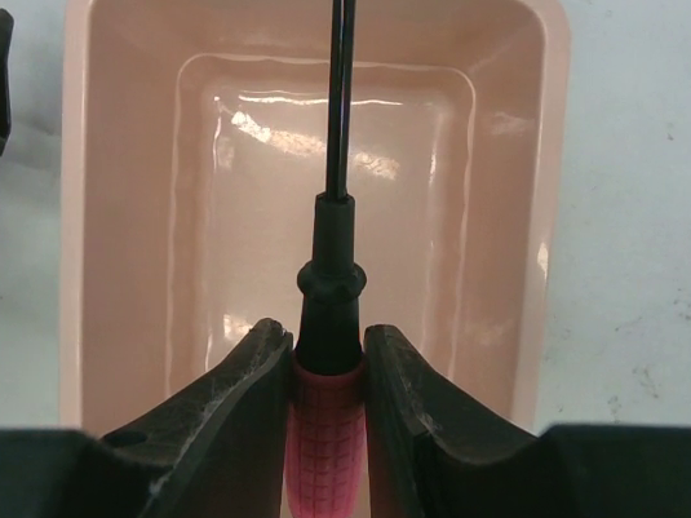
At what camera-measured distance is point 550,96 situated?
23.7 cm

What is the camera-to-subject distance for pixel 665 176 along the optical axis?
1.247ft

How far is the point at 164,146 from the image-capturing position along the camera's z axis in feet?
1.08

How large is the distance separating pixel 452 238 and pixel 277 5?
0.18 m

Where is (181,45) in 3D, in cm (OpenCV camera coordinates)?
(-9.1, -11.9, 31.0)

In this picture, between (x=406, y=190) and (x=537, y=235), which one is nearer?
(x=537, y=235)

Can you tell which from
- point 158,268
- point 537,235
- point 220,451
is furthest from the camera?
point 158,268

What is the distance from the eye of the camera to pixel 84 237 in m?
0.24

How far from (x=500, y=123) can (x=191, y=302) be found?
227mm

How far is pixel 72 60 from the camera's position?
23.5 cm

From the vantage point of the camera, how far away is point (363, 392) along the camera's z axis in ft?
0.46

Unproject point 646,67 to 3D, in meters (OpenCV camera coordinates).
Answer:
(0.200, -0.127, 0.371)

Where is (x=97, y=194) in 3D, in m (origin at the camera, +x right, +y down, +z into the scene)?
(-0.112, -0.029, 0.251)

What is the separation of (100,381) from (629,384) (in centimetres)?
34.6

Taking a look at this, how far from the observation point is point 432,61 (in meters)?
0.32

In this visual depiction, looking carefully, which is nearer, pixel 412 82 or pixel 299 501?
pixel 299 501

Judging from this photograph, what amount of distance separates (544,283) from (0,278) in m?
0.36

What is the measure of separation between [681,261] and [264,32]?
0.31m

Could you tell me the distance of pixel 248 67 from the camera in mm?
346

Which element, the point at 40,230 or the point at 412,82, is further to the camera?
the point at 40,230

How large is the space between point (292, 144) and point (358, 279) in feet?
0.85

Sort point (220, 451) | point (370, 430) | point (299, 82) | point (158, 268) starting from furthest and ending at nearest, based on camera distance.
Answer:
1. point (299, 82)
2. point (158, 268)
3. point (370, 430)
4. point (220, 451)

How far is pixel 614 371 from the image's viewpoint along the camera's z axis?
39.6cm
